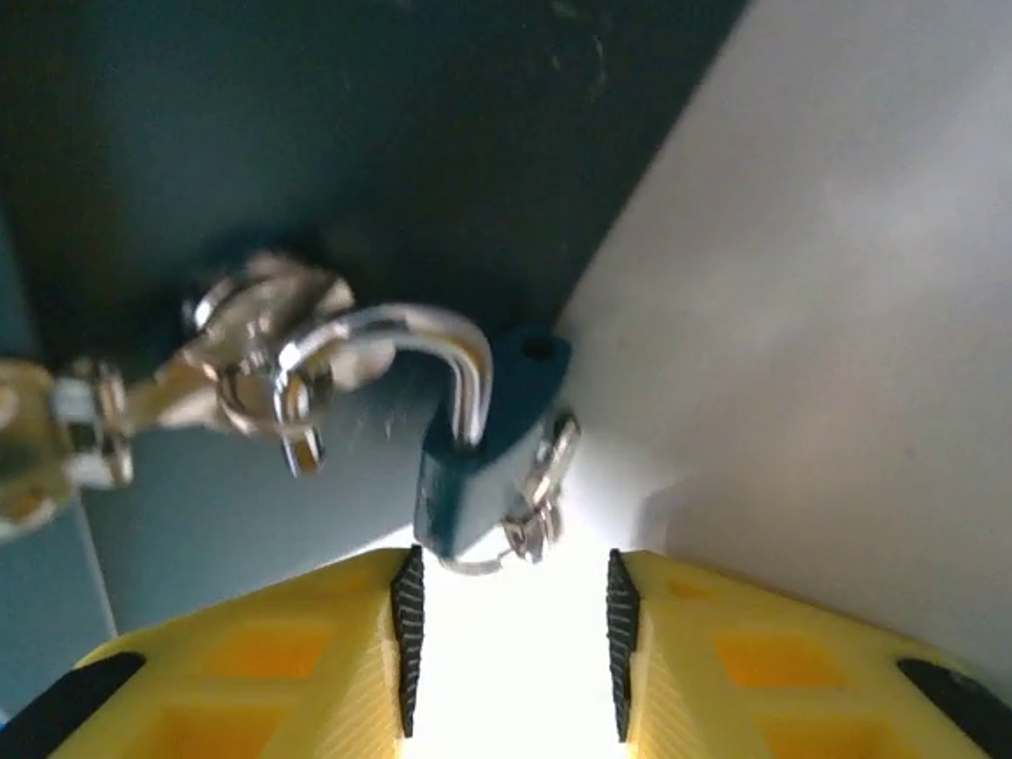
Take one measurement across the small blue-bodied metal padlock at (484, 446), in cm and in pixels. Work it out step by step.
True span ~ 3.6 cm
Edge pixels: (439, 555), (535, 327)
Span in pixels = sqrt((535 - 439)**2 + (555 - 327)**2) = 247 px
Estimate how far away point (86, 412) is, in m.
0.062
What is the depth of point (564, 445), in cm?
10.0
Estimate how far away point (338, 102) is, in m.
0.057
